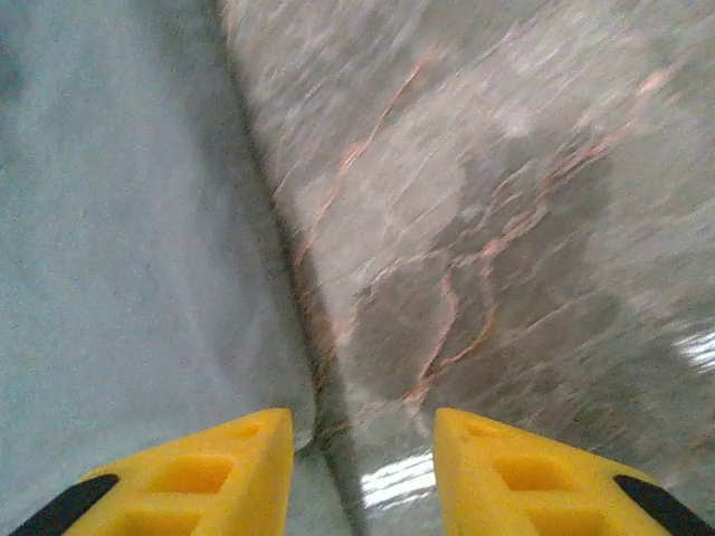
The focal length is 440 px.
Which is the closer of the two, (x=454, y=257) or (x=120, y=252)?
(x=454, y=257)

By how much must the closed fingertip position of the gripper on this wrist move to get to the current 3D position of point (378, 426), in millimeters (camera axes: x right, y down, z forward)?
(4, 6, 18)

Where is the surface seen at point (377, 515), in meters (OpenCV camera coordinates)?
(0.004, 0.067, 0.116)

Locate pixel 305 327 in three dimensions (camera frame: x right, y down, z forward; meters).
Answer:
(-0.015, 0.017, 0.114)

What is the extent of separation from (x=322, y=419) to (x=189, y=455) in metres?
0.051

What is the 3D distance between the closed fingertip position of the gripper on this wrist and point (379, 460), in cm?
2.5

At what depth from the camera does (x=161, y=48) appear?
11.5 cm

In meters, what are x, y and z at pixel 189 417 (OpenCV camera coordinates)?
(-0.052, 0.046, 0.132)

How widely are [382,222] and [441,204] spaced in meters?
0.014

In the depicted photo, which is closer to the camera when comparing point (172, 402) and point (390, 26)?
point (390, 26)

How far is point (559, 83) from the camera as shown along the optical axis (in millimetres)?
85

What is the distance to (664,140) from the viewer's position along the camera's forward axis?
0.265 ft

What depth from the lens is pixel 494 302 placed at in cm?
9.6

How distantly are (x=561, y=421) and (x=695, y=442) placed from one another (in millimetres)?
25

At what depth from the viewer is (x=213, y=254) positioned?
120 mm

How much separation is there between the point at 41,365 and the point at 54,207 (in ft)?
0.191

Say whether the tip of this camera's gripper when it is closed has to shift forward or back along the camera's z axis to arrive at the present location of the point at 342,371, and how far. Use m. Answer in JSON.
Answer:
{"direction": "forward", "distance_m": 0.019}

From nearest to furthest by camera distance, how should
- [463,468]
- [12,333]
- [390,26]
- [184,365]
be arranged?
[463,468], [390,26], [184,365], [12,333]

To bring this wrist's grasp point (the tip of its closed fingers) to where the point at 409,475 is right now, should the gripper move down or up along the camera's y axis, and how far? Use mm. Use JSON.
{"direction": "down", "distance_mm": 18}

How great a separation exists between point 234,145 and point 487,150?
63 millimetres

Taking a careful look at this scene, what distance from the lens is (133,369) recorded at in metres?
0.137

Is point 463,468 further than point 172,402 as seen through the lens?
No

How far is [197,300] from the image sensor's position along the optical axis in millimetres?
124

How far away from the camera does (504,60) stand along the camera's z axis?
0.088 meters

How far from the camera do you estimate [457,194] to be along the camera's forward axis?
0.313 ft

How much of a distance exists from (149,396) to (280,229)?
0.241 ft

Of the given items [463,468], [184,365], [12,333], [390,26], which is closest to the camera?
[463,468]
